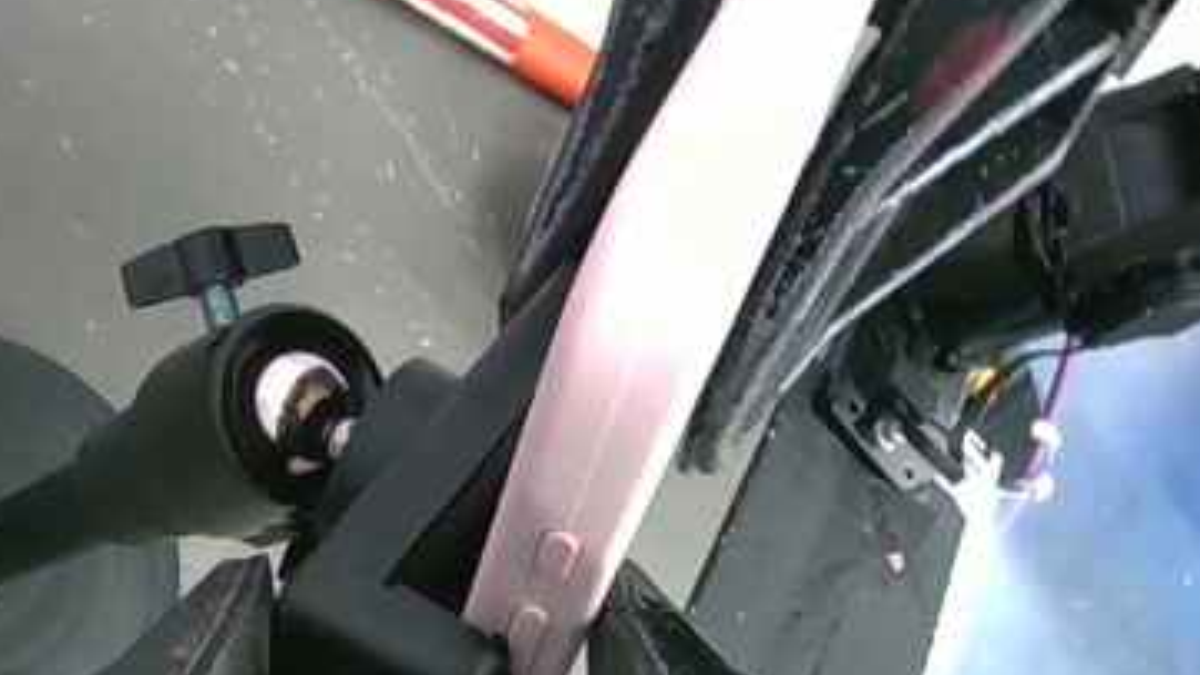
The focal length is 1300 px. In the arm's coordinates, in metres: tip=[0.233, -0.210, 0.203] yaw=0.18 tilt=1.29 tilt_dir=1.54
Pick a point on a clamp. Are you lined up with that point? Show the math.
Clamp: at (387, 643)
Spot straight below the gripper: (427, 594)
Error right in the image ≈ -0.016 m
Error up in the image ≈ -0.009 m
Image right, in the arm's axes = (cos(yaw), sin(yaw)) = (cos(0.18), sin(0.18)) = (0.984, 0.179)
Image up, in the arm's axes = (-sin(yaw), cos(yaw)) = (-0.179, 0.984)
Move = error right * image right + error up * image up = -0.016 * (0.984, 0.179) + (-0.009) * (-0.179, 0.984) = (-0.014, -0.012) m
New position = tip + move = (0.233, -0.210) + (-0.014, -0.012) = (0.219, -0.222) m
Length of the move = sqrt((-0.014)^2 + (-0.012)^2) = 0.018 m
Lined up (within 0.02 m)? 0.018 < 0.02, so yes
